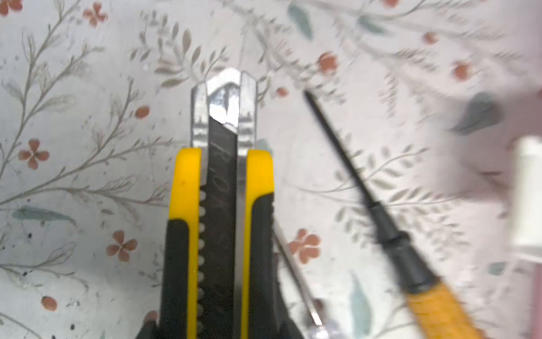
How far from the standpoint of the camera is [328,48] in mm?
184

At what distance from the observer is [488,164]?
20.0cm

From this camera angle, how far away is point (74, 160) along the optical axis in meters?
0.148

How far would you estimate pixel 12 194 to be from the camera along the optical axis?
0.459 feet

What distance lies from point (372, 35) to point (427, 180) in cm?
8.1

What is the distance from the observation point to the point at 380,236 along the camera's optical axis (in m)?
0.178

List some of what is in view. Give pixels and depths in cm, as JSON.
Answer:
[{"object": "yellow-and-black utility knife", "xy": [180, 247], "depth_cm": 8.2}]

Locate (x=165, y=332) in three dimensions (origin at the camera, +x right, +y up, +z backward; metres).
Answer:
(-0.026, -0.037, -0.075)

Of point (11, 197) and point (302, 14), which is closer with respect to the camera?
point (11, 197)

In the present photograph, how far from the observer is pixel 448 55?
0.200 metres

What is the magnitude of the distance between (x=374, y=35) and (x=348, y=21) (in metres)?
0.017

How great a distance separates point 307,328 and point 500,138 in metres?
0.146

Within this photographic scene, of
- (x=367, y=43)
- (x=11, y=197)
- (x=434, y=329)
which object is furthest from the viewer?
(x=367, y=43)

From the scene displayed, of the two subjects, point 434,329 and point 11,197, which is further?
point 434,329

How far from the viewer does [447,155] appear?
195 millimetres

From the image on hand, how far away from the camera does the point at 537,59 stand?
0.212 meters

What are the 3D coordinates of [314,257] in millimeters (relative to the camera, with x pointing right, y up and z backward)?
(21, -42, -174)
